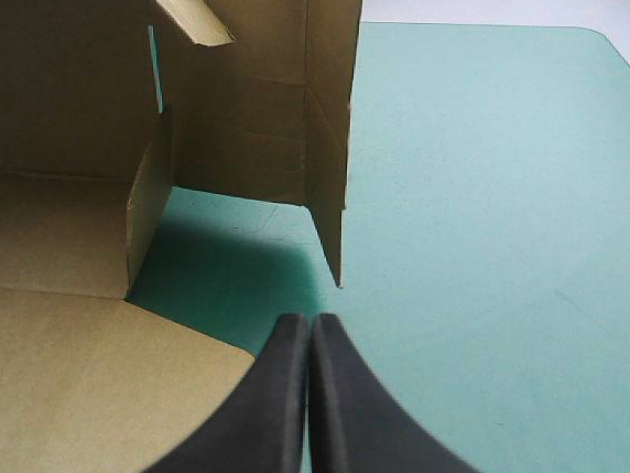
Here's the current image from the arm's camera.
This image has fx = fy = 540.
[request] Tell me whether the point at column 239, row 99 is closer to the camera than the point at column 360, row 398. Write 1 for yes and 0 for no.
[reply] 0
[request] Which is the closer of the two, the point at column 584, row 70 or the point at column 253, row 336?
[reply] It looks like the point at column 253, row 336 is nearer.
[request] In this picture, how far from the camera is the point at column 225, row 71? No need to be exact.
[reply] The point at column 225, row 71 sits about 310 mm away.
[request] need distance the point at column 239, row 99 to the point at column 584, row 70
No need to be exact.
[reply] About 465 mm apart.
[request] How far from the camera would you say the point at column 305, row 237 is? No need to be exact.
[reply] I'd say 395 mm.
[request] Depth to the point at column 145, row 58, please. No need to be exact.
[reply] Approximately 321 mm.
